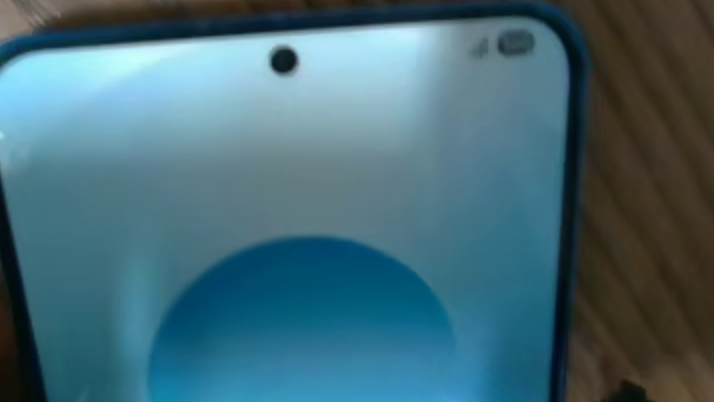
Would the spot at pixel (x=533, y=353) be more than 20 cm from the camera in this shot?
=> No
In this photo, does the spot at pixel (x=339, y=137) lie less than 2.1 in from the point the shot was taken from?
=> No
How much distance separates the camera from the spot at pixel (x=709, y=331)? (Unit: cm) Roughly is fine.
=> The spot at pixel (x=709, y=331) sits about 11 cm away.
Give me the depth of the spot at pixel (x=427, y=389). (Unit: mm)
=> Close to 97 mm.
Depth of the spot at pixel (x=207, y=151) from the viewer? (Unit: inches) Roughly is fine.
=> 3 in from the camera.
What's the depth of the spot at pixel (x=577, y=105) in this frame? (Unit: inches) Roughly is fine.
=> 4 in from the camera.
